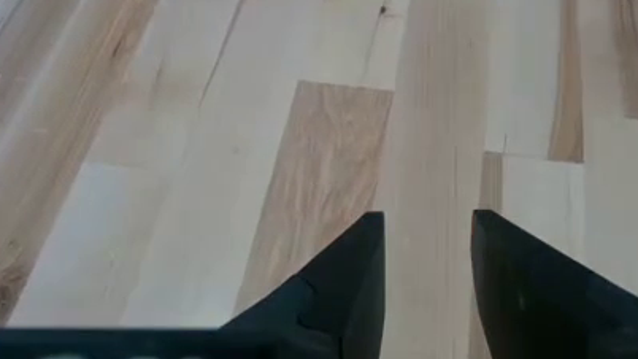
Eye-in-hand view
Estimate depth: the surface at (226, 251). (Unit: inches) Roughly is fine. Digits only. 9
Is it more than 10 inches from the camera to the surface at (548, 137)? nope
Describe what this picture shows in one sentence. Two dark gripper fingers reach in from the bottom of the view over a bare wooden surface made of light and brown planks.
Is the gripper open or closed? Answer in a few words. It is open.
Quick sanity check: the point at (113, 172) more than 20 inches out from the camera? nope
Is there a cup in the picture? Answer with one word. No
